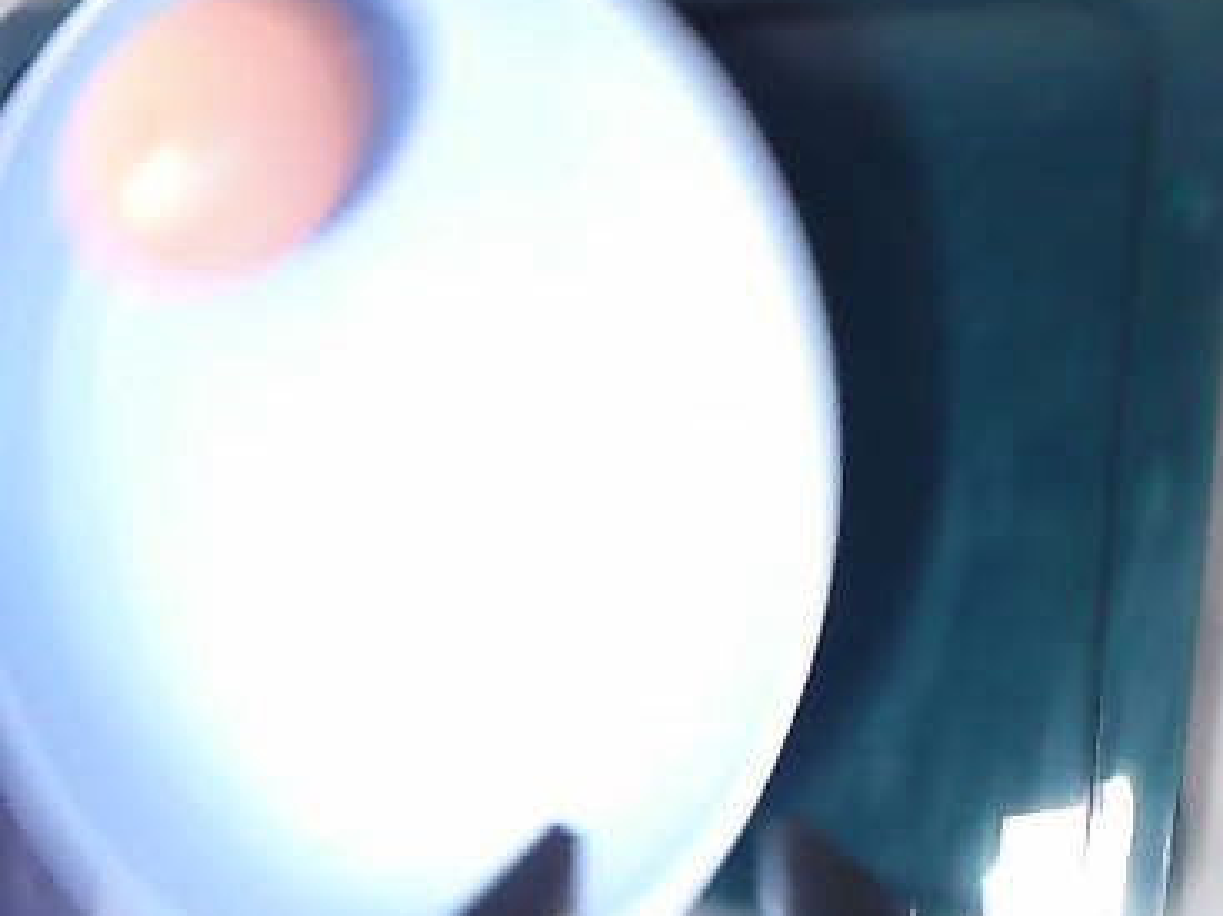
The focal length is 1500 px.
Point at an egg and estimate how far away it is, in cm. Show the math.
Pixel: (214, 141)
Endpoints: (68, 124), (368, 124)
Size in pixels = 368 − 68 = 300 px
Actual size ≈ 4.9 cm
Distance from the camera = focal length × actual size / size in pixels = 1500 × 4.9 / 300 = 24.5 cm
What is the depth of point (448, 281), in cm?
26.4
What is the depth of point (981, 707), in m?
0.227
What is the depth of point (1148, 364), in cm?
20.9
